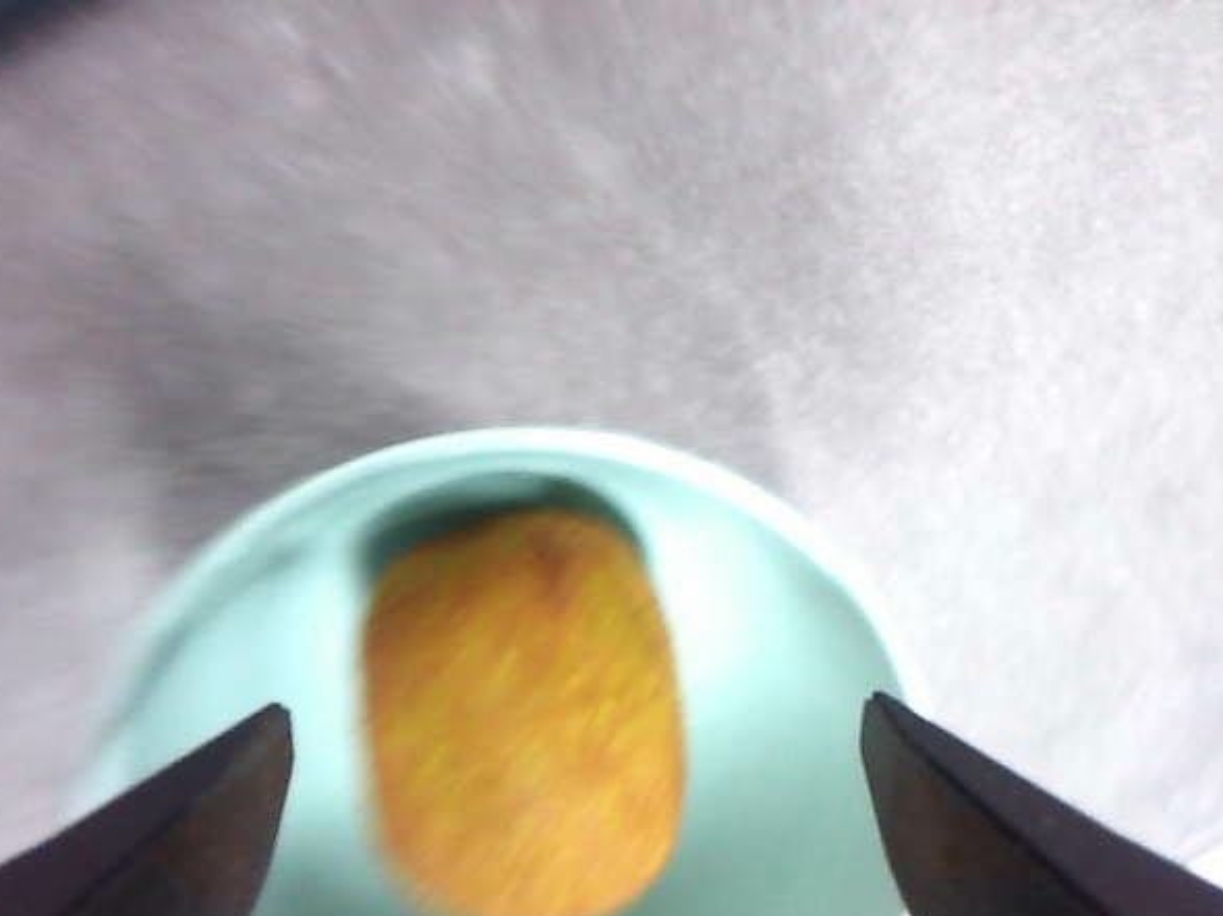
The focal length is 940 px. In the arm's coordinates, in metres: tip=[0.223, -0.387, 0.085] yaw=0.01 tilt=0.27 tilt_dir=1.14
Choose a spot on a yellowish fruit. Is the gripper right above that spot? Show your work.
Yellowish fruit: pixel (527, 716)
Where the gripper would land: (572, 677)
Gap right in the picture ~ -0.007 m
Gap up in the picture ~ -0.006 m
Picture right, in the arm's axes = (cos(yaw), sin(yaw)) = (cos(0.01), sin(0.01)) = (1.000, 0.010)
Picture up, in the arm's axes = (-sin(yaw), cos(yaw)) = (-0.010, 1.000)
Move = gap right * picture right + gap up * picture up = -0.007 * (1.000, 0.010) + (-0.006) * (-0.010, 1.000) = (-0.007, -0.006) m
Target = tip + move = (0.223, -0.387) + (-0.007, -0.006) = (0.216, -0.393) m
Distance to move = sqrt((-0.007)**2 + (-0.006)**2) = 0.009 m
Lined up (within 0.02 m)? 0.009 < 0.02, so yes
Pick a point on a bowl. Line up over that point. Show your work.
Bowl: pixel (794, 832)
Where the gripper would land: (572, 677)
Gap right in the picture ~ 0.050 m
Gap up in the picture ~ -0.047 m
Picture right, in the arm's axes = (cos(yaw), sin(yaw)) = (cos(0.01), sin(0.01)) = (1.000, 0.010)
Picture up, in the arm's axes = (-sin(yaw), cos(yaw)) = (-0.010, 1.000)
Move = gap right * picture right + gap up * picture up = 0.050 * (1.000, 0.010) + (-0.047) * (-0.010, 1.000) = (0.050, -0.046) m
Target = tip + move = (0.223, -0.387) + (0.050, -0.046) = (0.273, -0.433) m
Distance to move = sqrt(0.050**2 + (-0.046)**2) = 0.068 m
Lined up to begin with (within 0.02 m)? 0.068 >= 0.02, so no
